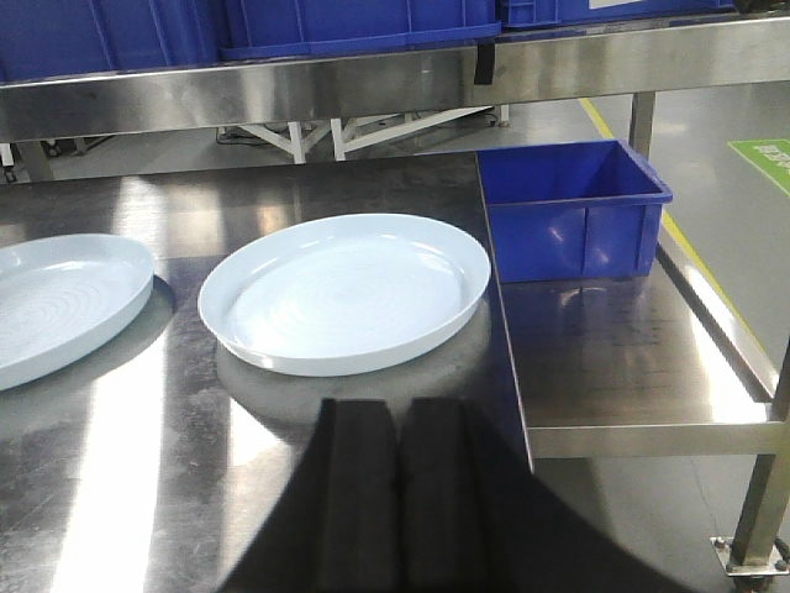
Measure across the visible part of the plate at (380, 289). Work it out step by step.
True size ~ 17.3 cm
Edge pixels: (201, 316), (489, 274)
Size in the image = sqrt((489 - 201)**2 + (316 - 274)**2) = 291 px
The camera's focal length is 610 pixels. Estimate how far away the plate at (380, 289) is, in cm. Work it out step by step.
Depth = focal length * true size / size in the image = 610 * 17.3 / 291 = 36.3 cm
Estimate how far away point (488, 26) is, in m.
0.727
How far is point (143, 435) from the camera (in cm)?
30.1
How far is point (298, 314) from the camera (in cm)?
38.5
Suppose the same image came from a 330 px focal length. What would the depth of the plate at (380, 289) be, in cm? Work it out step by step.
Depth = focal length * true size / size in the image = 330 * 17.3 / 291 = 19.6 cm
